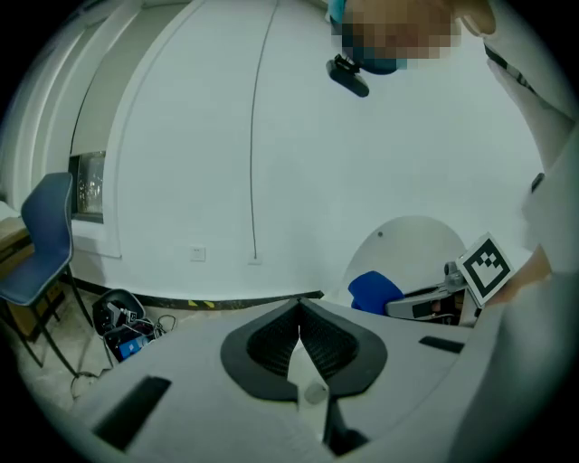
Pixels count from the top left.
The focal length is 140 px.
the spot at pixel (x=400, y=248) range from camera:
367 mm
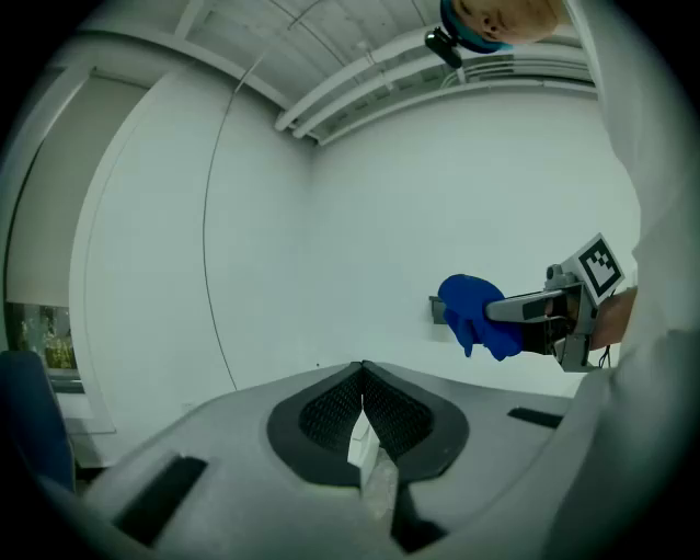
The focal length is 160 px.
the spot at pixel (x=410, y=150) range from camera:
902 mm
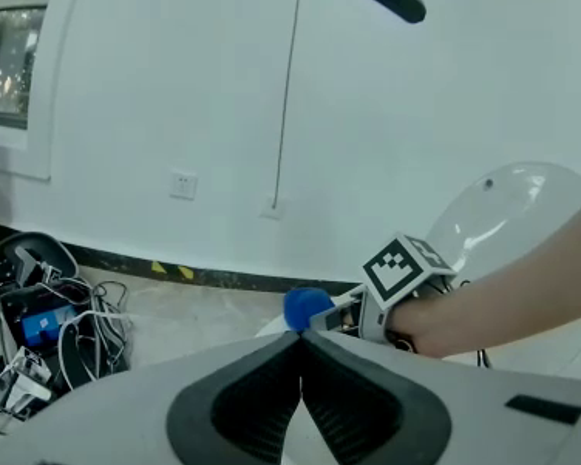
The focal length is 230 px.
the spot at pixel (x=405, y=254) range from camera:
234 mm
